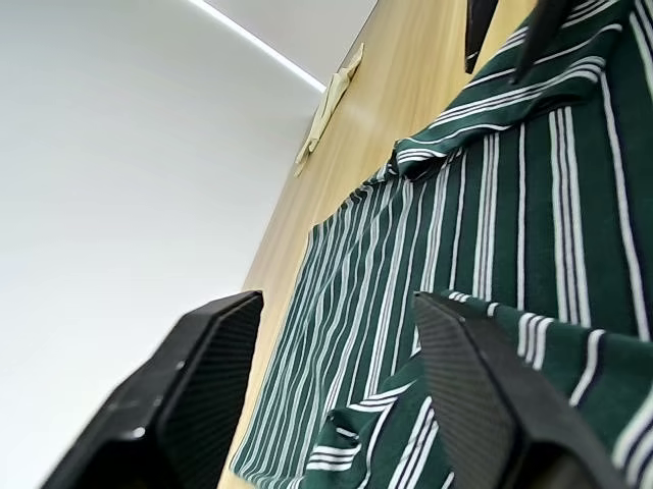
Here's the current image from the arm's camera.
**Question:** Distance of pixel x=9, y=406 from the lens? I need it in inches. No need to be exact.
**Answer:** 20 inches

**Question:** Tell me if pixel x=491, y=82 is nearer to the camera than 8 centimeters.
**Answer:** no

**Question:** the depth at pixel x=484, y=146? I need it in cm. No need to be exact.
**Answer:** 18 centimeters

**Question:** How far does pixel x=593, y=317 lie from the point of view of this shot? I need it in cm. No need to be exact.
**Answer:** 10 centimeters

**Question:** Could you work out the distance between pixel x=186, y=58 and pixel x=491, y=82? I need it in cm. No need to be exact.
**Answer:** 89 centimeters

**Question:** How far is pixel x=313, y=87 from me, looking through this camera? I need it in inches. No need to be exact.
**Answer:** 40 inches

